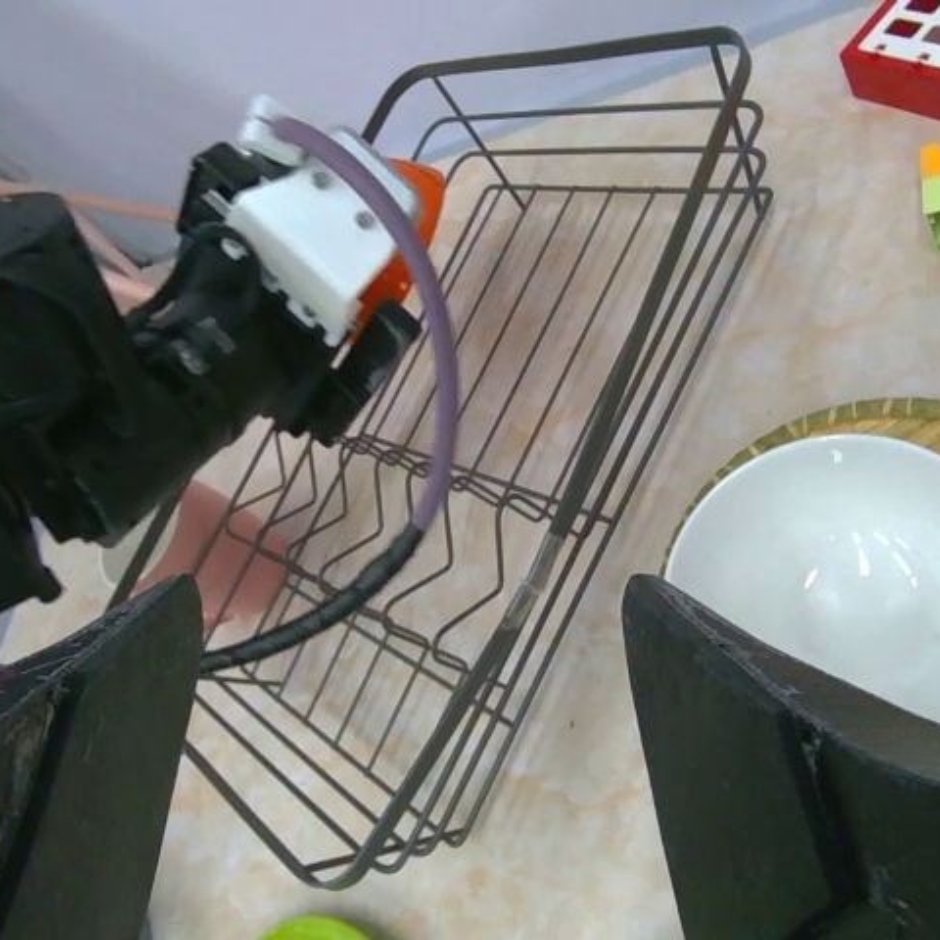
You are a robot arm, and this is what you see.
**Question:** lateral delta fingertips to the rack at x=545, y=392
**Answer:** Right 0.070 m.

**Question:** Tool tip moves 0.12 m along its heading. Still short of the rack at x=545, y=392 afterwards?
**Answer:** Yes.

**Question:** How far past the fingertips, in the pointing direction, is the whitish cup at x=848, y=568?
**Answer:** 0.107 m.

**Question:** From the wrist camera, does the whitish cup at x=848, y=568 show up left or right of the gripper?
**Answer:** Right.

